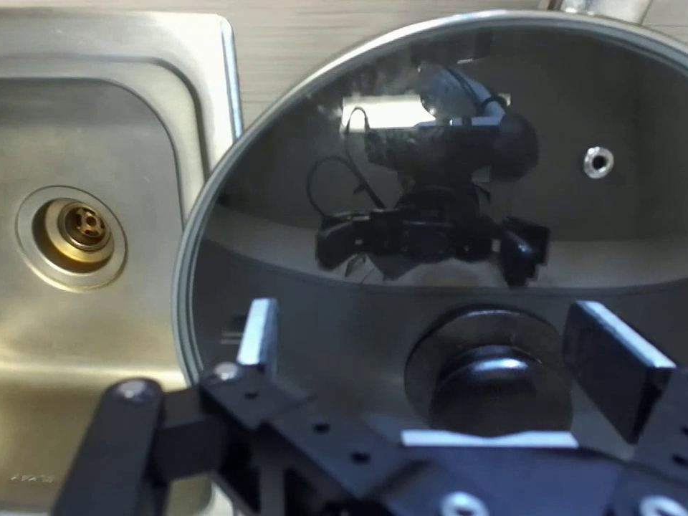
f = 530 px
### Work out how far the surface at <178, 462> is from the camera's viewpoint.
a) 10.9 centimetres
b) 6.9 centimetres
a

### Give me the range from the camera to the surface at <178, 436>.
a) 6.7 centimetres
b) 16.8 centimetres
c) 10.6 centimetres
d) 26.7 centimetres
c

### I need to know which of the surface at <486, 445> and the surface at <189, 22> is farther from the camera.
a) the surface at <189, 22>
b) the surface at <486, 445>
a

### Determine whether the surface at <161, 187> is located at a distance greater than 120 centimetres from the camera.
a) Yes
b) No
b

### need distance the surface at <161, 187> to the surface at <189, 22>
a) 80.6 centimetres
b) 45.8 centimetres
c) 26.0 centimetres
d) 14.8 centimetres
c

### camera to the surface at <268, 381> distance pls
a) 11.2 centimetres
b) 6.0 centimetres
a

### What's the camera's distance to the surface at <656, 458>?
a) 8.7 centimetres
b) 12.8 centimetres
c) 18.8 centimetres
a

